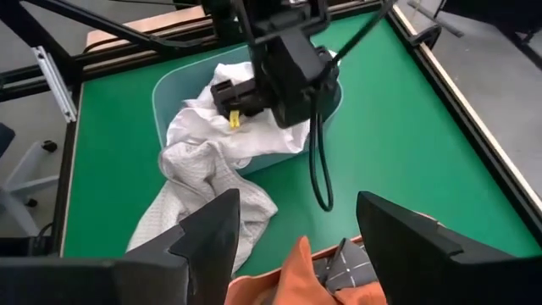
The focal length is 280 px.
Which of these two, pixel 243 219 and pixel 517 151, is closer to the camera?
pixel 243 219

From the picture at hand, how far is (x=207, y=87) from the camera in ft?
1.422

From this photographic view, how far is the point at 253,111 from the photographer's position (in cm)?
39.9

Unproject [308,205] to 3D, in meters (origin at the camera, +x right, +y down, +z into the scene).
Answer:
(0.055, 0.084, 0.459)

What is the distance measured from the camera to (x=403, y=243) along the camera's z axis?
0.074m

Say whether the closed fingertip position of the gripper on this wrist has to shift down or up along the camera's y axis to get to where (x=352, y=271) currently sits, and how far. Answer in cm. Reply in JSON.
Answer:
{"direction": "down", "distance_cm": 11.2}

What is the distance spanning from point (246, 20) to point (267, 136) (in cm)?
18.8

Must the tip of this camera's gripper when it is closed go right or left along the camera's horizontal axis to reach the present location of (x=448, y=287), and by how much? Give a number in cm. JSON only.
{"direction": "right", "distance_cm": 2.6}

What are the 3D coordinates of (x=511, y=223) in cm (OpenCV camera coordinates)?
(36.8, 10.6, 42.4)

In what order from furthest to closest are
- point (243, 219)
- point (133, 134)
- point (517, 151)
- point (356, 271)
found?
1. point (517, 151)
2. point (133, 134)
3. point (243, 219)
4. point (356, 271)

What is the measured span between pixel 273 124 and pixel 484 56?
1.952 metres

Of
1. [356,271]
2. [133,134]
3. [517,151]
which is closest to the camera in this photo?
[356,271]

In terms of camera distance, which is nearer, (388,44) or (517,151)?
(388,44)

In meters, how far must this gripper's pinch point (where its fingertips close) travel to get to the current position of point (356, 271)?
0.240

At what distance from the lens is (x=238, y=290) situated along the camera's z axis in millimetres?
315

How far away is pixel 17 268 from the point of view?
3.5cm

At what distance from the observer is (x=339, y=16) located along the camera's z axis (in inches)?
26.49

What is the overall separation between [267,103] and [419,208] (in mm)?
298

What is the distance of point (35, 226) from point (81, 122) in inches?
39.29

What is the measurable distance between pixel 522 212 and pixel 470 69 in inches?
63.95

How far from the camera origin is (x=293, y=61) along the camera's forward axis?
252 millimetres

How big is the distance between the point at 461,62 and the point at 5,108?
2.785 metres

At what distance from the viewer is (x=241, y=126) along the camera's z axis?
0.405 metres

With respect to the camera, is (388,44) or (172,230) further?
(388,44)

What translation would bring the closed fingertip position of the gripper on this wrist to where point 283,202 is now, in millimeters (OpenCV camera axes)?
(2, 62, 355)

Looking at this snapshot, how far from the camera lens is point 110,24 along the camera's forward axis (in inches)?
21.52

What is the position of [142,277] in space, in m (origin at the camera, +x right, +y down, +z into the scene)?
(-0.020, 0.019, 0.041)
